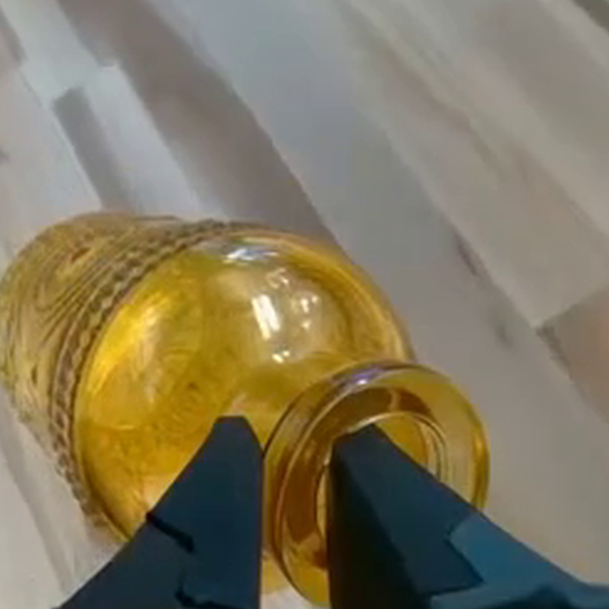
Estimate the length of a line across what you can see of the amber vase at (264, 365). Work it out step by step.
Real span ~ 6.0 cm
Edge pixels: (76, 497), (375, 289)
Apparent span = sqrt((375 - 76)**2 + (497 - 289)**2) = 364 px
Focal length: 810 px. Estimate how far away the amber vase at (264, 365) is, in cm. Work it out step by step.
Distance from the camera = focal length * real span / apparent span = 810 * 6.0 / 364 = 13.4 cm
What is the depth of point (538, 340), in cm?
31.4
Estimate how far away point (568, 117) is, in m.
0.34
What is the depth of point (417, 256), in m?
0.34
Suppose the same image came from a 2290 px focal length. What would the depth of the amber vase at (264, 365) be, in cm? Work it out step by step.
Distance from the camera = focal length * real span / apparent span = 2290 * 6.0 / 364 = 37.7 cm
